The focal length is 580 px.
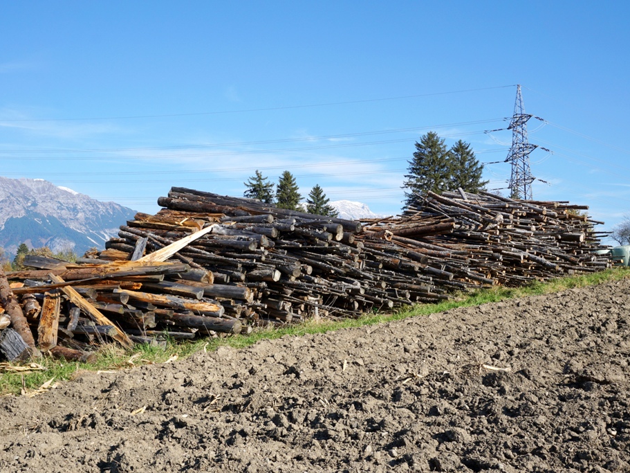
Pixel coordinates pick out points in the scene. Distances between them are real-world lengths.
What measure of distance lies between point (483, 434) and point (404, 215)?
1314cm

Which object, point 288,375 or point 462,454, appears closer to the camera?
point 462,454

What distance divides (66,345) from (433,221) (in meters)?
9.95

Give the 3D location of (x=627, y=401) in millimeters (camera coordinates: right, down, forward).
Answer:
(2218, 1169, 4146)

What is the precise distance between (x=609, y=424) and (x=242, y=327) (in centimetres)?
586

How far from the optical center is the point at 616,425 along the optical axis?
3.89 metres

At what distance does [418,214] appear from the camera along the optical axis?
16362 millimetres

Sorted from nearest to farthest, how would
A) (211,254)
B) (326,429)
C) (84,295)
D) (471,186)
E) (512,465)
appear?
(512,465), (326,429), (84,295), (211,254), (471,186)

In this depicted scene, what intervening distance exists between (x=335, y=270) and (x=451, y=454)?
7.10 m

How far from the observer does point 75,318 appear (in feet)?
26.8

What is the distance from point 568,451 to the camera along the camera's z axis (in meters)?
3.56

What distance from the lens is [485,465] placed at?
3439 millimetres

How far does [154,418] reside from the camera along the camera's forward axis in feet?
15.4

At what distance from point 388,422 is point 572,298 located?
304 inches

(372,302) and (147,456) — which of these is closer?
(147,456)

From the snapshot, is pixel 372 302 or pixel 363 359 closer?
pixel 363 359

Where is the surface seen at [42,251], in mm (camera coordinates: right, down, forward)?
(-20946, 1173, 44166)

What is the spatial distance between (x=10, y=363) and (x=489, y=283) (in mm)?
10414

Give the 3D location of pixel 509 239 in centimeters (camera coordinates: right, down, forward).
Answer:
(526, 8, 1577)

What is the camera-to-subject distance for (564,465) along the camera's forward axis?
3417mm

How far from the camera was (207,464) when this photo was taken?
3.68m

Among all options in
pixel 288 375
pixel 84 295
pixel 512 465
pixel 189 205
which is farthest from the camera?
pixel 189 205

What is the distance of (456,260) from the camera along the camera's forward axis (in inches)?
537
